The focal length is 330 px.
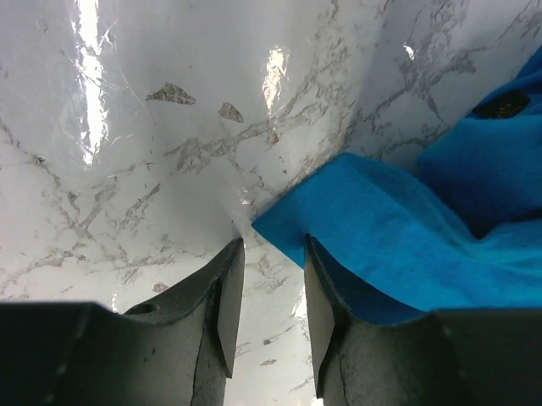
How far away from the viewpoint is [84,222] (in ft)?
0.408

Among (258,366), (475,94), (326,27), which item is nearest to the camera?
(326,27)

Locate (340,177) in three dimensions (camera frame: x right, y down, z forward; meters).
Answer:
(0.028, -0.012, 0.141)

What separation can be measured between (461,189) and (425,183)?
19 mm

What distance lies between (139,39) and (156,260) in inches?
3.48

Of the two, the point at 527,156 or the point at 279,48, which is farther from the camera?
the point at 279,48

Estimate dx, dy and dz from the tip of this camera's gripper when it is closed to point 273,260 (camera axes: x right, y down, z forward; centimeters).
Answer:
(0.1, 0.9, 1.4)

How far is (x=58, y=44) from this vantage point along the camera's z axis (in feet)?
0.297

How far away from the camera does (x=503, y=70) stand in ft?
0.436

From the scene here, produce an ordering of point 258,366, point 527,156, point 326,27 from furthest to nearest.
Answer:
point 258,366 > point 326,27 > point 527,156

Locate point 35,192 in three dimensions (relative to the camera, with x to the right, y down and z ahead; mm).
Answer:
(-83, -4, 113)

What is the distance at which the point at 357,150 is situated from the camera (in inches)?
5.42

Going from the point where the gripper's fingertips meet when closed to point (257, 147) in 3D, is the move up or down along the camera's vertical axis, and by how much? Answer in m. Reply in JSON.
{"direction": "up", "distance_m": 0.040}

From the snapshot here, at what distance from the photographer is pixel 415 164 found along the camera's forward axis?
0.151 metres

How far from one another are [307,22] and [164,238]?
9.7cm

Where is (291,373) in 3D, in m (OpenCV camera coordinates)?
(0.012, 0.122, 0.238)

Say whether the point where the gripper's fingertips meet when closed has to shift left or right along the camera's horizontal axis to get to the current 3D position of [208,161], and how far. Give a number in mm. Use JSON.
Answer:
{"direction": "left", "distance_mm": 23}

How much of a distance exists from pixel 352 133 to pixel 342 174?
1.8 centimetres

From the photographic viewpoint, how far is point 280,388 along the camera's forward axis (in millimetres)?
247

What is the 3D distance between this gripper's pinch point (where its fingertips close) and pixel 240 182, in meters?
0.035

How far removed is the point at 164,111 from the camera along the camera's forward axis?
108 millimetres

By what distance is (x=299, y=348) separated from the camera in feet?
0.720

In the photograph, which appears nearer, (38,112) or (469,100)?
(38,112)

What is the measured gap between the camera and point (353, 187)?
144 mm

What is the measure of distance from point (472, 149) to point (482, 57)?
0.189 ft

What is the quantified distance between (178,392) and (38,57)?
94 millimetres

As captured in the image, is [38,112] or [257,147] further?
[257,147]
